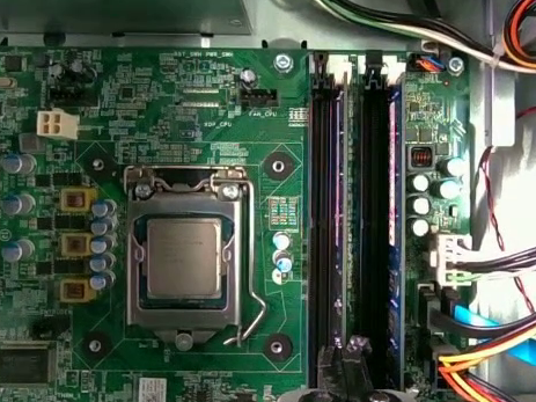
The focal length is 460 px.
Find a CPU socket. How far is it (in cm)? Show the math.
Pixel: (191, 226)
Endpoints: (188, 166), (191, 340)
Apparent span = √((191 - 188)² + (340 - 166)²) = 174 px
Physical span ≈ 7.1 cm
Depth = focal length × physical span / apparent span = 460 × 7.1 / 174 = 18.8 cm
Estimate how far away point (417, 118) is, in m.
0.194
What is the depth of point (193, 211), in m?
0.187
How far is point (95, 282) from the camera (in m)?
0.182
